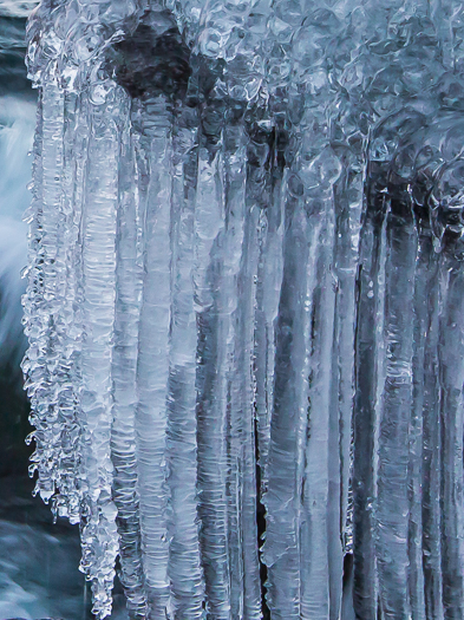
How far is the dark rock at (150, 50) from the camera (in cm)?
256.7
